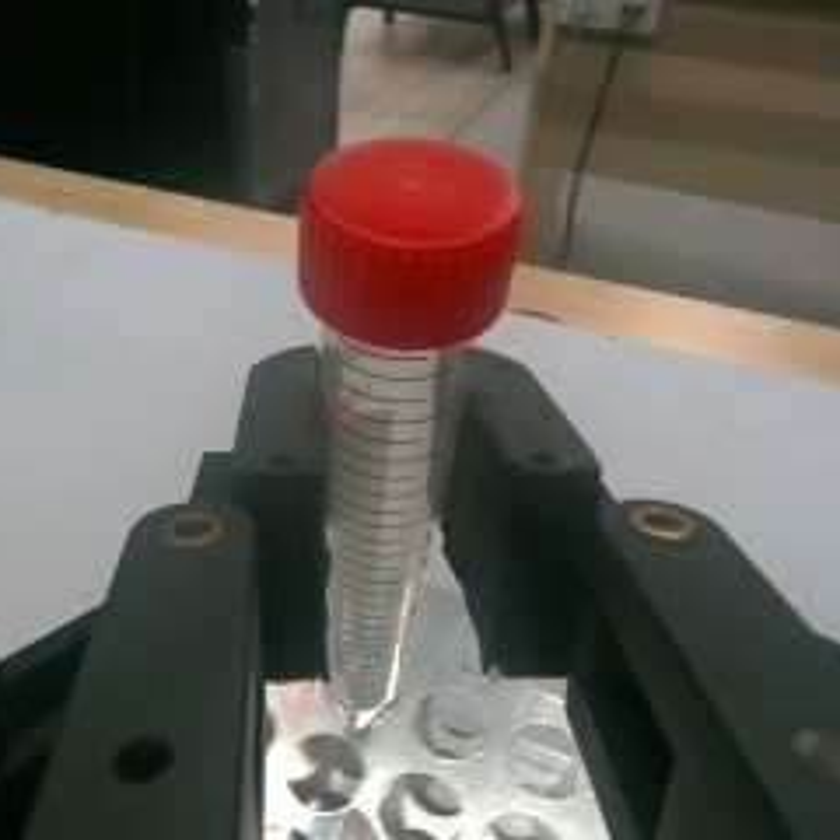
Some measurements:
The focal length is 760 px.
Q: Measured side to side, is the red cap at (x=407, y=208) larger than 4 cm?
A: no
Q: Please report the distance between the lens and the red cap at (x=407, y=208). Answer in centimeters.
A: 6.2 cm
